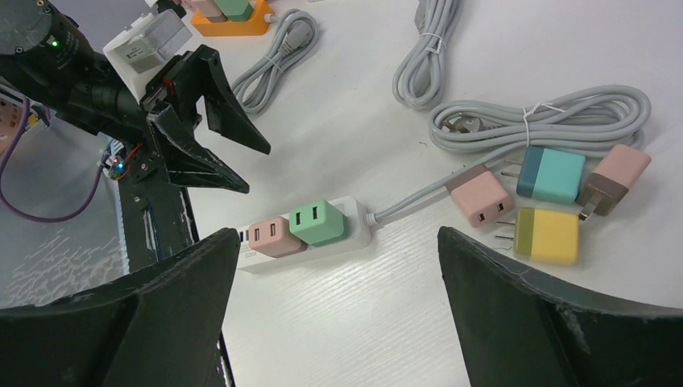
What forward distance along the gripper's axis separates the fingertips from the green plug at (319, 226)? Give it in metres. 0.093 metres or so.
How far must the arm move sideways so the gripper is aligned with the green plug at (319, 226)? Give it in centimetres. About 1.7 centimetres to the left, I think.
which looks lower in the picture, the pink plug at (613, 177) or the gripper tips In the picture, the gripper tips appear lower than the pink plug at (613, 177).
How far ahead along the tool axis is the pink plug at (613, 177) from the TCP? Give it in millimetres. Estimated 94 millimetres.
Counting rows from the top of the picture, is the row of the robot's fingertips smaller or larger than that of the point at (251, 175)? The row number is larger for the robot's fingertips.
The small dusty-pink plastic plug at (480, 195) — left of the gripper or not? no
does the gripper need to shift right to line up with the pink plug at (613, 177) yes
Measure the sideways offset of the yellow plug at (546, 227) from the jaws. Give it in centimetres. That's 16.9 centimetres to the right.
